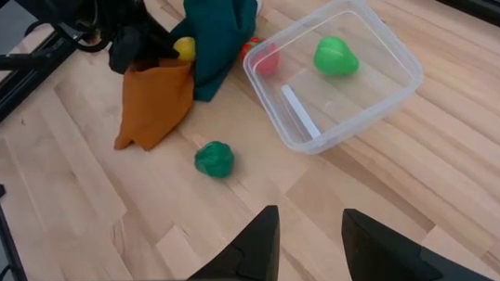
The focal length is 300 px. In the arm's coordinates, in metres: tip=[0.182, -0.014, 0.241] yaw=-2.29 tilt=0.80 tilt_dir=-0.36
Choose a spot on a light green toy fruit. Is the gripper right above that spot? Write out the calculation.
Light green toy fruit: pixel (335, 59)
Where the gripper would land: (368, 267)
Gap right in the picture ≈ -0.013 m
Gap up in the picture ≈ 0.255 m
Picture right, in the arm's axes = (cos(yaw), sin(yaw)) = (cos(-2.29), sin(-2.29)) = (-0.659, -0.752)
Picture up, in the arm's axes = (-sin(yaw), cos(yaw)) = (0.752, -0.659)
Move = gap right × picture right + gap up × picture up = -0.013 × (-0.659, -0.752) + 0.255 × (0.752, -0.659) = (0.200, -0.158) m
New position = tip + move = (0.182, -0.014) + (0.200, -0.158) = (0.382, -0.172) m
Distance to move = √(0.200² + (-0.158)²) = 0.255 m
Lined up (within 0.02 m)? 0.255 ≥ 0.02, so no
